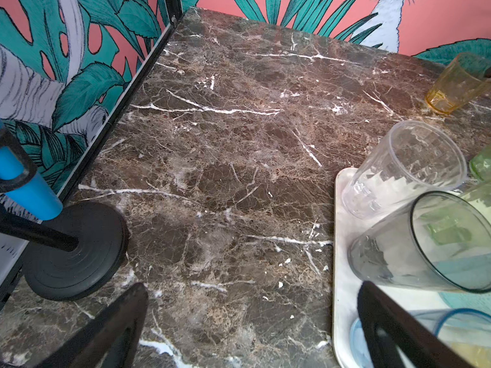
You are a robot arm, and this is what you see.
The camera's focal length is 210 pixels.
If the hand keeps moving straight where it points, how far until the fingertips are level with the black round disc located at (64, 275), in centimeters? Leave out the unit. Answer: 11.3
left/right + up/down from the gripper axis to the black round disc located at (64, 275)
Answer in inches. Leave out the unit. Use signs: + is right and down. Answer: -8.7, 5.1
